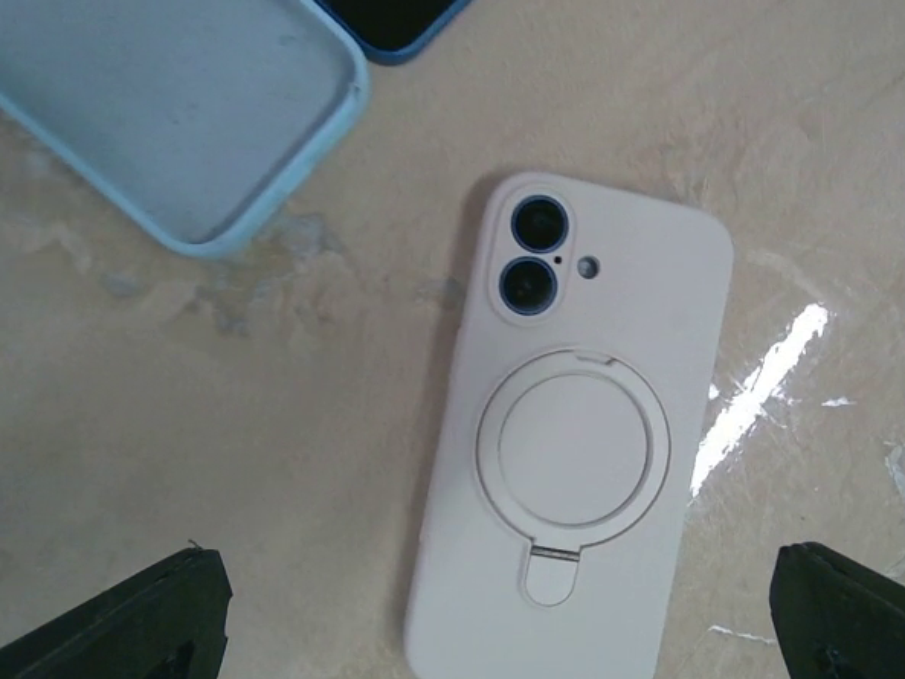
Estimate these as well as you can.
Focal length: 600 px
Scanning the image like a line of Arabic text, which would you come to first, the cream-cased phone at (588,339) or the black phone at (391,29)? the cream-cased phone
A person facing toward the camera: which side of the black phone at (391,29) is the cream-cased phone at (588,339) on for them, left or right? left
